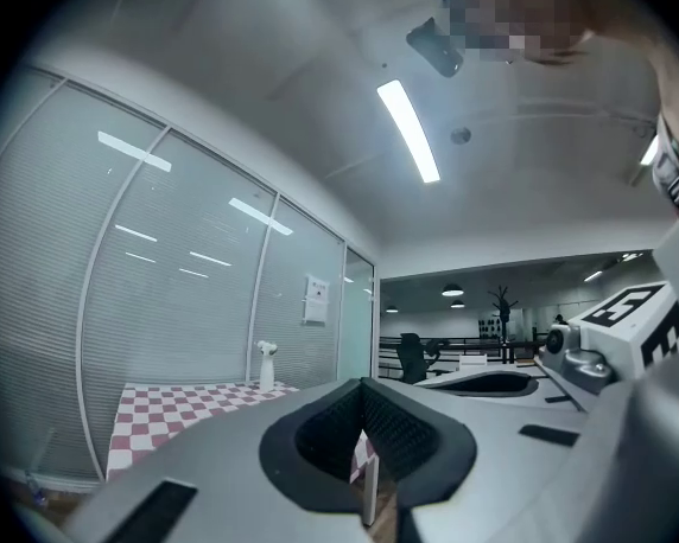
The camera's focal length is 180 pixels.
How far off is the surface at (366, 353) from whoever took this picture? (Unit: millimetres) 2472 mm.
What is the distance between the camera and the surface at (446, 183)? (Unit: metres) 2.148 m.
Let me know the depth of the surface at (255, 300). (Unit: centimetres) 129.6 cm.
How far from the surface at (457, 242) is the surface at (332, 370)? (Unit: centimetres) 252.9 cm.
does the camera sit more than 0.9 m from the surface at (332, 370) Yes.
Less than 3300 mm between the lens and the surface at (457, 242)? Yes.
